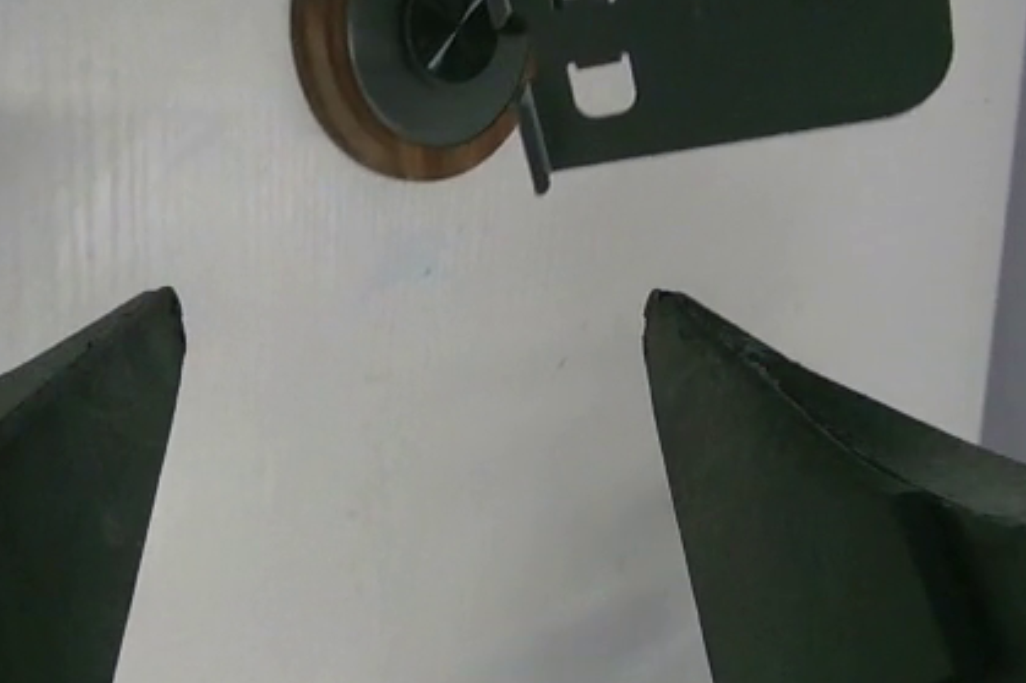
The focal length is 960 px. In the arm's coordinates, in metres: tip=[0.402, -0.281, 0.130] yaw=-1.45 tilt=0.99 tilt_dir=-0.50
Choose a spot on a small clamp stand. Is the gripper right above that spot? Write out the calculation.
Small clamp stand: pixel (772, 1)
Spot straight below the gripper: (102, 220)
Error right in the picture ≈ 0.097 m
Error up in the picture ≈ 0.051 m
Picture right, in the arm's axes = (cos(yaw), sin(yaw)) = (cos(-1.45), sin(-1.45)) = (0.121, -0.993)
Picture up, in the arm's axes = (-sin(yaw), cos(yaw)) = (0.993, 0.121)
Move = error right × picture right + error up × picture up = 0.097 × (0.121, -0.993) + 0.051 × (0.993, 0.121) = (0.062, -0.090) m
Goal = tip + move = (0.402, -0.281) + (0.062, -0.090) = (0.464, -0.371) m
Length of the move = √(0.062² + (-0.090)²) = 0.109 m
Lined up (within 0.02 m)? 0.109 ≥ 0.02, so no
